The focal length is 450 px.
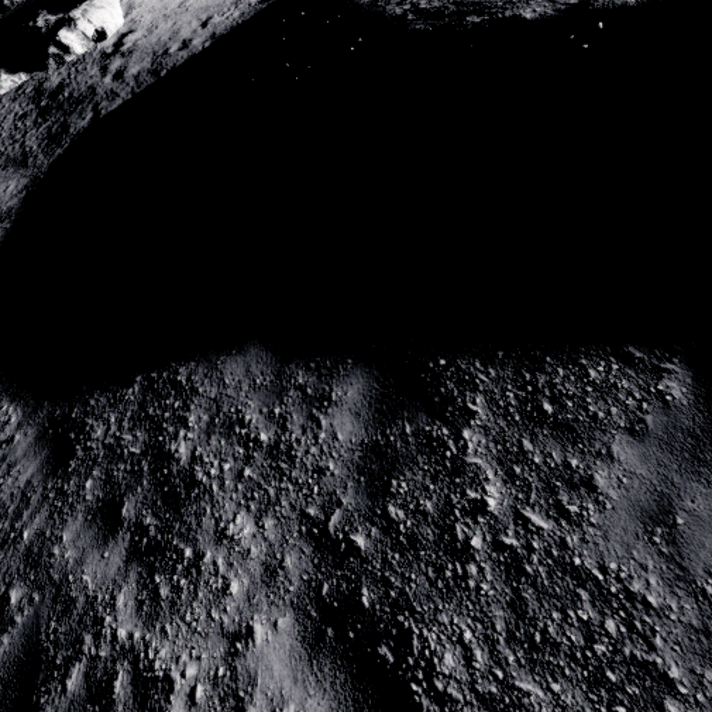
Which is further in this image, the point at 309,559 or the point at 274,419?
the point at 274,419

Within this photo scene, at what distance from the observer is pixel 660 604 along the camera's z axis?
3015 mm

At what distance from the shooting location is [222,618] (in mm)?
3569

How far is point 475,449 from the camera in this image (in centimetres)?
380

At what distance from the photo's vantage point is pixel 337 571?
141 inches

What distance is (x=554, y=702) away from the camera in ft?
9.50

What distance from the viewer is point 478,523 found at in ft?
11.5

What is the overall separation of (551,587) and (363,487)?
147 cm

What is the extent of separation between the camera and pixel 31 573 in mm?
4183

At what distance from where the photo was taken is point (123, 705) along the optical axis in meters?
3.39

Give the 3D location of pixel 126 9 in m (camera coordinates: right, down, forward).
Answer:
(-11.03, -16.61, 19.65)

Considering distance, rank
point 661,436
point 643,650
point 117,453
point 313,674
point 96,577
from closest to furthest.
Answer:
point 643,650 < point 313,674 < point 661,436 < point 96,577 < point 117,453

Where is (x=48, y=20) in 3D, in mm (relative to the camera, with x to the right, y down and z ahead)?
(-14627, -15931, 19287)

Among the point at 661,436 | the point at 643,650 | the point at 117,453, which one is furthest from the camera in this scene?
the point at 117,453

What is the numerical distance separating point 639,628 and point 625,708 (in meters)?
0.43

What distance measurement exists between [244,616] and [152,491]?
4.89 feet

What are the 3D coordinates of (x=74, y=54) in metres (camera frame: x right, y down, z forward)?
(-11.76, -12.55, 17.07)

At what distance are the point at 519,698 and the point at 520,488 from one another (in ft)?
4.09

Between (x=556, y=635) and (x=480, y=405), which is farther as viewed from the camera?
(x=480, y=405)

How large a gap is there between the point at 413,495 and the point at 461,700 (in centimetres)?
125

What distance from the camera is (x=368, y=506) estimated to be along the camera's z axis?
3.77m

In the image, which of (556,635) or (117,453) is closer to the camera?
(556,635)

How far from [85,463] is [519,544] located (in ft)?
14.1
